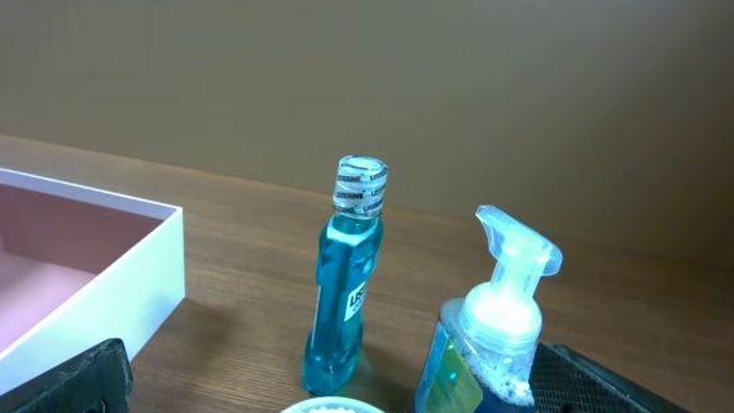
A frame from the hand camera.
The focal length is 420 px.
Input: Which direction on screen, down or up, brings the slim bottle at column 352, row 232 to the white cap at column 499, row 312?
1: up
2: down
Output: 2
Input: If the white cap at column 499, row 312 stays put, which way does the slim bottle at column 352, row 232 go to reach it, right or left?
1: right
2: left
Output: 1
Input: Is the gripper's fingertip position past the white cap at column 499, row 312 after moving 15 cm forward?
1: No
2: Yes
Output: 2
